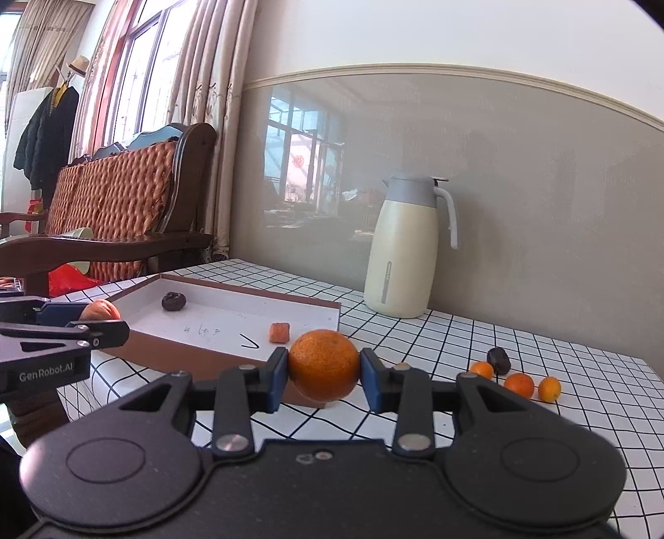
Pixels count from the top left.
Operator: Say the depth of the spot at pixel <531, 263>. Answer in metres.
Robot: 0.550 metres
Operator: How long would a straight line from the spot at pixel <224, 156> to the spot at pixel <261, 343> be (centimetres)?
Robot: 65.7 centimetres
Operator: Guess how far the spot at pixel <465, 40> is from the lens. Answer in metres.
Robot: 0.516 metres
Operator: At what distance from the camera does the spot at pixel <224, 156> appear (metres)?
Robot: 0.836 metres
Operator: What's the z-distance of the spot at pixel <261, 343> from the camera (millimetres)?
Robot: 417 millimetres
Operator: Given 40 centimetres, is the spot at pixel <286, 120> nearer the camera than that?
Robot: no
